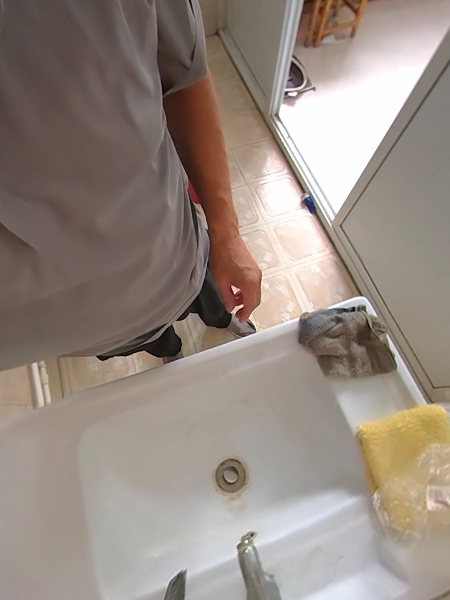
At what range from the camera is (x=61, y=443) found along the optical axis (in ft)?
1.792

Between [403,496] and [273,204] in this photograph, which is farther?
[273,204]

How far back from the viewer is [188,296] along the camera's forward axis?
0.527 m

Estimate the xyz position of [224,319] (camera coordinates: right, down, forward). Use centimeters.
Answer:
(-0.3, 8.7, 133.1)

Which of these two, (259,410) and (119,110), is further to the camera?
(259,410)

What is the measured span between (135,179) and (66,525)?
1.901 ft

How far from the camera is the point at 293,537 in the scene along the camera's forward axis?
505mm

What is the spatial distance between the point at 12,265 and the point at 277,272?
1.439m

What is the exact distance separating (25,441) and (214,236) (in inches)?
19.99

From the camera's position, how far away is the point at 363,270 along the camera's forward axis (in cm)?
152.6

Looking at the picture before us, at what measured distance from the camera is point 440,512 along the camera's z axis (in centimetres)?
42.0

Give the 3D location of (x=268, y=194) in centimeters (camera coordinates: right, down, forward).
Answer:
(26.1, -62.8, 173.4)

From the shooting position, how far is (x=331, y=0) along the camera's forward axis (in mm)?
1969

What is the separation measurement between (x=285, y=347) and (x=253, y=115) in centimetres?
194.8

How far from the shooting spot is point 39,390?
3.724 feet

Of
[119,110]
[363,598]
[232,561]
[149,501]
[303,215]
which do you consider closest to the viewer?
[119,110]

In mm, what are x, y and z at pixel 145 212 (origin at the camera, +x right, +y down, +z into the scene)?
(-83, -90, 301)

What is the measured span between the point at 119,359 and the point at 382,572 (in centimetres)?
117.5

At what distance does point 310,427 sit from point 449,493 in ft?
0.791

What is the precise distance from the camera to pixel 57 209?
22.2cm

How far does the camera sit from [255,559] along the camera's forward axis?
39.2 cm

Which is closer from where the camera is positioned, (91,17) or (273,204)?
(91,17)

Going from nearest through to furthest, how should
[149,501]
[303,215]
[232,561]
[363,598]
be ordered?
[363,598], [232,561], [149,501], [303,215]
